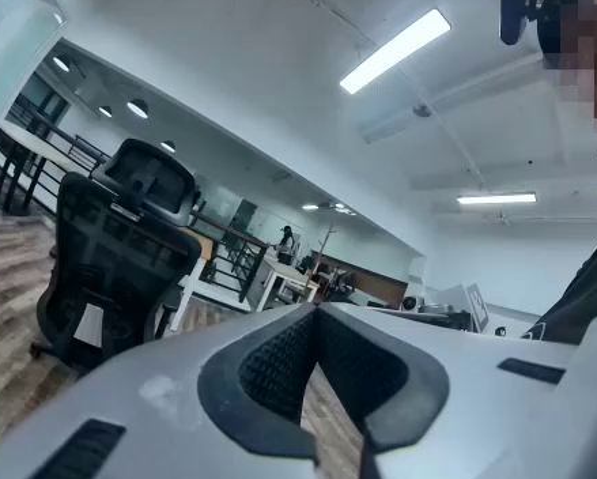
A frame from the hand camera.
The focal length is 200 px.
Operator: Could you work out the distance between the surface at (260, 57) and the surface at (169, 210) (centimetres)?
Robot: Roughly 327.8 cm.
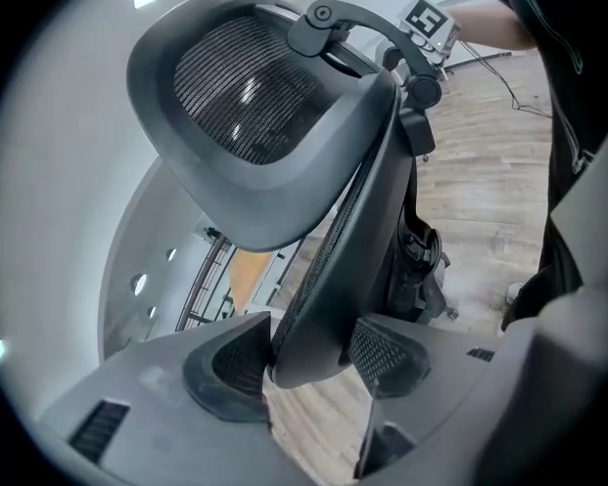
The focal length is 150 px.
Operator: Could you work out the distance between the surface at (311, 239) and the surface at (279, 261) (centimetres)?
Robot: Roughly 62.3 cm.
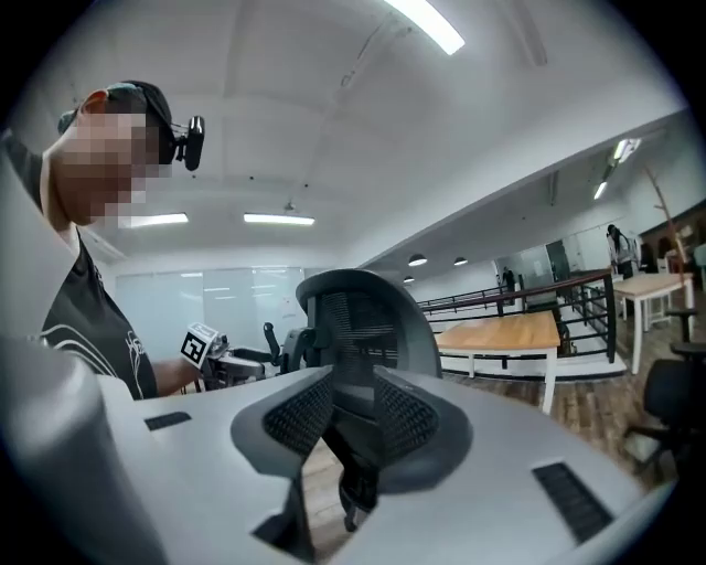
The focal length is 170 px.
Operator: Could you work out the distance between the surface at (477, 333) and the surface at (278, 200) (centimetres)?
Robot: Roughly 392.3 cm.
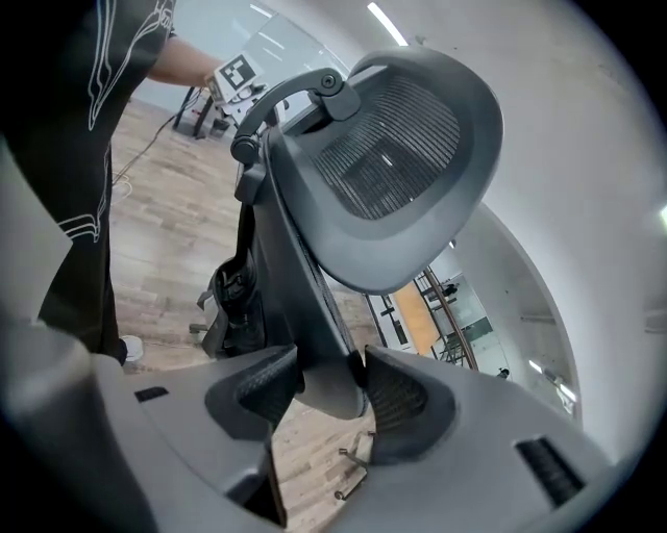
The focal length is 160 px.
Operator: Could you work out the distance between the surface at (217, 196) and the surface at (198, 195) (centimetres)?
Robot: Roughly 20.4 cm.
